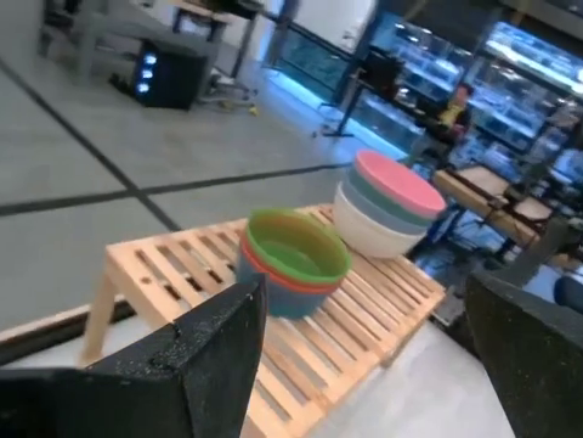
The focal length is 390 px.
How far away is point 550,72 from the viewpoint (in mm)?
4103

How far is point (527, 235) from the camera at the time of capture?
182.4 cm

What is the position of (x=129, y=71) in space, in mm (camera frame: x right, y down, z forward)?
(-1497, -1377, 3833)

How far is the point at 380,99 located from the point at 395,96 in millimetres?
252

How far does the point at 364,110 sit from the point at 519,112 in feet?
6.068

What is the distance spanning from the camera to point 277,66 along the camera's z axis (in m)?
5.840

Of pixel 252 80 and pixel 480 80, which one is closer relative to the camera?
pixel 480 80

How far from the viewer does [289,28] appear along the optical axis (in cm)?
560.2

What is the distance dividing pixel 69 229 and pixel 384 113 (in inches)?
155.62

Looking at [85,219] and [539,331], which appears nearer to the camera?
[539,331]

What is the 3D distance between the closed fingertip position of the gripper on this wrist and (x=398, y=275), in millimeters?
501

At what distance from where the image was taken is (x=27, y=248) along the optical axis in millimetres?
1763

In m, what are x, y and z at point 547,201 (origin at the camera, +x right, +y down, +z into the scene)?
(1.641, -0.115, 2.360)

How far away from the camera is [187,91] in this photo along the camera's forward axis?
378.3 cm

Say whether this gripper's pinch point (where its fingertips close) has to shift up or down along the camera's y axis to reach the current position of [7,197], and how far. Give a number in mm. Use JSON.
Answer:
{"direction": "up", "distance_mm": 120}

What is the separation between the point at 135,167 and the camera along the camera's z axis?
105.15 inches

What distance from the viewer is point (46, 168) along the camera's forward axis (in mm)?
2292

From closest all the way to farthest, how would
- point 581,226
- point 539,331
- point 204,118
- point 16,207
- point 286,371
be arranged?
point 539,331 < point 286,371 < point 581,226 < point 16,207 < point 204,118

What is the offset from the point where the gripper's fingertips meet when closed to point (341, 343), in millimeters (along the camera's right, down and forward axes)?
(33, 111, 303)

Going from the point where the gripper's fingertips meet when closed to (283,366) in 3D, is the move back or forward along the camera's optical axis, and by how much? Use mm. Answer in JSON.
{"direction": "forward", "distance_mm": 250}

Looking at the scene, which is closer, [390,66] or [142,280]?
[142,280]

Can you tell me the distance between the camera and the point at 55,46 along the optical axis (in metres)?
3.584

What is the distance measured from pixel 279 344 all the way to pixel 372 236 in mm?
226

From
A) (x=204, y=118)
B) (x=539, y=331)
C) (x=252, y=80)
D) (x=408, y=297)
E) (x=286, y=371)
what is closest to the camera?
(x=539, y=331)

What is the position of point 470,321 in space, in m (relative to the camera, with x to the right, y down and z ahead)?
(0.048, 0.027, 0.100)

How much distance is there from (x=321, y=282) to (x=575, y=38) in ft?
16.760

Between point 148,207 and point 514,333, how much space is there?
2442 millimetres
